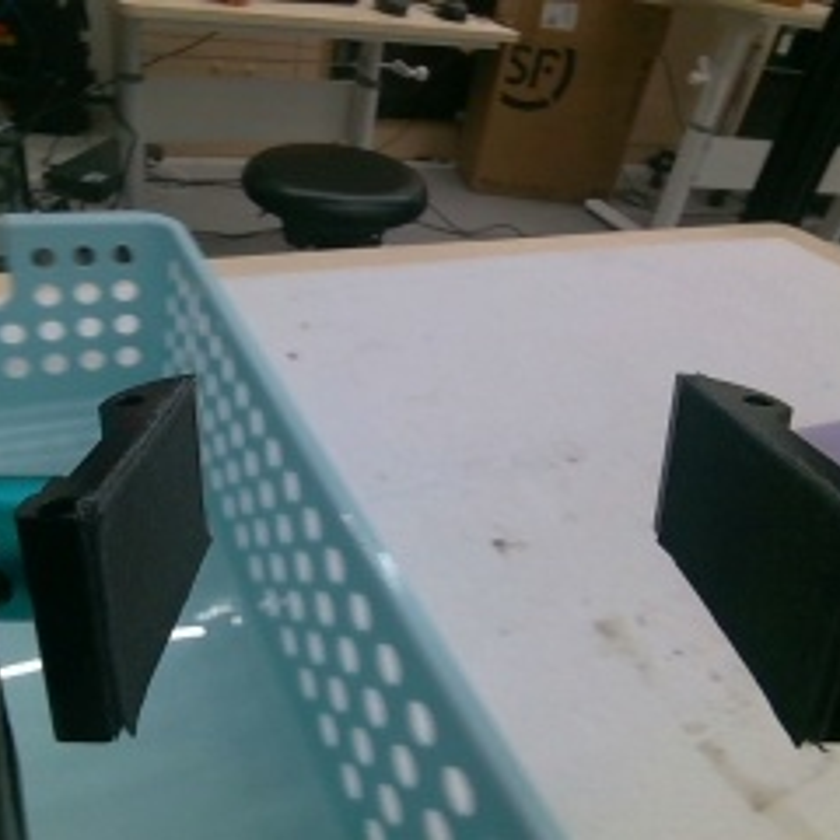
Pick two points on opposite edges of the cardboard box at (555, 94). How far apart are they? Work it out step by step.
Physical size ≈ 56.8 cm
Edge pixels: (476, 75), (635, 115)
Size in pixels = √((635 − 476)² + (115 − 75)²) = 164 px
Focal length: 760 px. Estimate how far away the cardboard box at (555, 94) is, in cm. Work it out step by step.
Depth = focal length × physical size ÷ size in pixels = 760 × 56.8 ÷ 164 = 263.2 cm
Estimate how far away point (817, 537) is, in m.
0.075
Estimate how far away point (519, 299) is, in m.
0.493
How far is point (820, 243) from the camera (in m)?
0.686
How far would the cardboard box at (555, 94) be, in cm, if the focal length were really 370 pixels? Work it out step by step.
Depth = focal length × physical size ÷ size in pixels = 370 × 56.8 ÷ 164 = 128.1 cm
